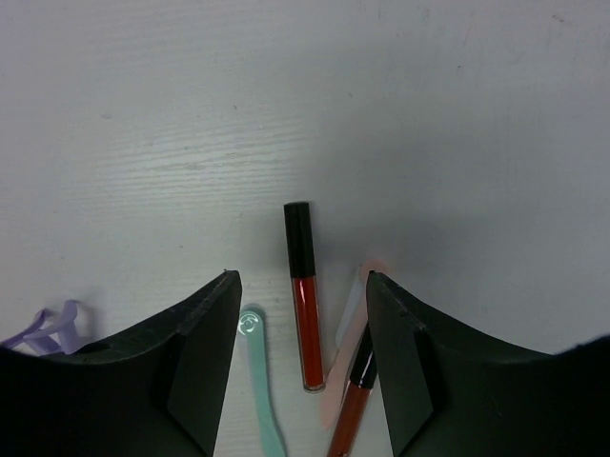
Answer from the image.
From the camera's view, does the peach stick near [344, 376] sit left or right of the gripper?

right

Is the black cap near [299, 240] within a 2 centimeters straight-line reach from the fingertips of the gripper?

no

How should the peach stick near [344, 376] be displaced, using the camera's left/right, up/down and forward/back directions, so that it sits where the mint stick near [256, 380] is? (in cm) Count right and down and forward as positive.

-5.0, +0.3, +0.1

